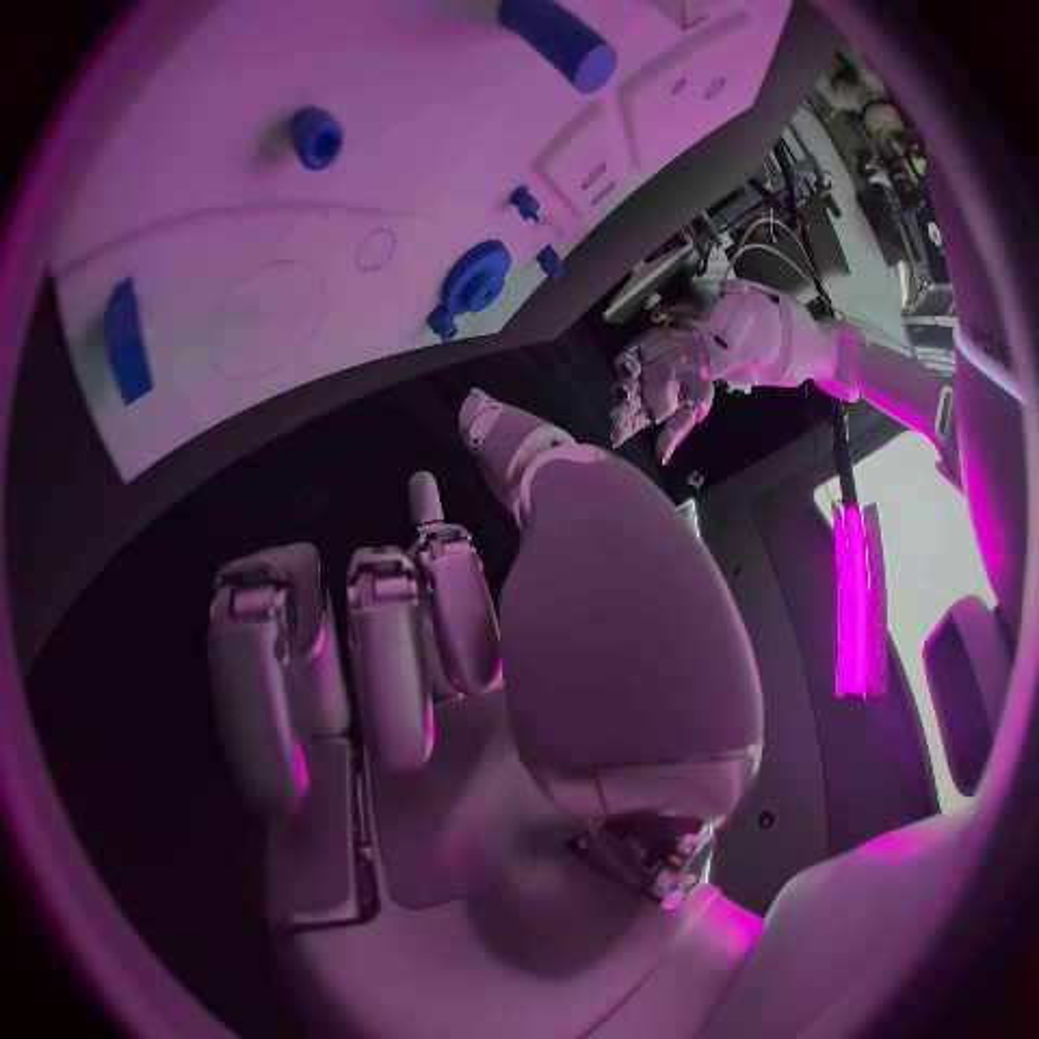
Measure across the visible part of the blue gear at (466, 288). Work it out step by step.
Actual size: about 7.8 cm
Edges: (430, 325), (507, 249)
Size in the image = sqrt((507 - 430)^2 + (325 - 249)^2) = 108 px
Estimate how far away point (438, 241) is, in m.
0.14
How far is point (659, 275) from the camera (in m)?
1.32
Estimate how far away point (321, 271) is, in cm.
10.1
